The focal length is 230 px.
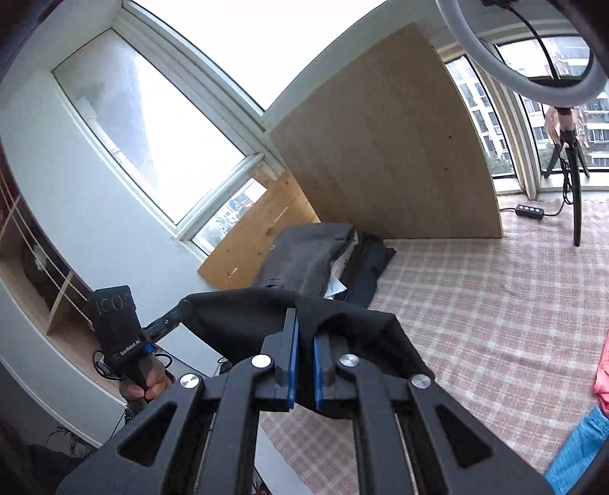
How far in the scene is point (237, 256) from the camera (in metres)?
0.675

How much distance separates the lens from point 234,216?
73.3cm

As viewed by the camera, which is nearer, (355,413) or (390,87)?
(355,413)

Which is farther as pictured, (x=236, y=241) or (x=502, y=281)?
(x=236, y=241)

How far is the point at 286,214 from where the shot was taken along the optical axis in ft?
2.451

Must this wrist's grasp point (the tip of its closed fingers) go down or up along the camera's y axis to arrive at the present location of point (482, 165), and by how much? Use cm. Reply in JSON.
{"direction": "up", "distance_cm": 18.1}

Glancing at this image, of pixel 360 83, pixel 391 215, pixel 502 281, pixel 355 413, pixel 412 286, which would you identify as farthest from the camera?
pixel 391 215

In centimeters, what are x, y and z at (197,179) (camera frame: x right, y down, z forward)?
(-37.0, -25.1, 71.3)

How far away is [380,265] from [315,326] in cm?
42.4

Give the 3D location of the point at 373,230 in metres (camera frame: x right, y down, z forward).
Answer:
(0.183, -0.060, 0.606)

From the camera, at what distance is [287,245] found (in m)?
0.584

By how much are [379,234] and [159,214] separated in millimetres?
655

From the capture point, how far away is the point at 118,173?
20.89 inches

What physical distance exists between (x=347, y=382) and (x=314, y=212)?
2.410 ft

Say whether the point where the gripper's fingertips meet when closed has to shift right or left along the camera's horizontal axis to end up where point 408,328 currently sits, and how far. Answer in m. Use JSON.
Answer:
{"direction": "right", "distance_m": 0.179}

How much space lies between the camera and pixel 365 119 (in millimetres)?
393

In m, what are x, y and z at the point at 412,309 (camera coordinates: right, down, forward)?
(0.197, 0.103, 0.389)

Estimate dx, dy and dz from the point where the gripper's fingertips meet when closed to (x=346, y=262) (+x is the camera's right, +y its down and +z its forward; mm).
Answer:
(88, -16, 372)

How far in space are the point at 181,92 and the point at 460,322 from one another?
1033 mm

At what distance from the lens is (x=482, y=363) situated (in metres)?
0.228

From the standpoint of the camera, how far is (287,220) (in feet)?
2.445

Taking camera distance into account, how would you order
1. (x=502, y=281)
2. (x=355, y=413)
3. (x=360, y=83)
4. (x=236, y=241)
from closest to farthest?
1. (x=355, y=413)
2. (x=502, y=281)
3. (x=360, y=83)
4. (x=236, y=241)

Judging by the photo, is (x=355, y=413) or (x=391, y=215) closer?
(x=355, y=413)

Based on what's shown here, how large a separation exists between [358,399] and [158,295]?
0.672m

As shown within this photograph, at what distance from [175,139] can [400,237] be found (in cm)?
79.1

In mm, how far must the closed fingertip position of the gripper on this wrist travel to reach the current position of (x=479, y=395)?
284

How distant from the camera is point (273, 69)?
502 mm
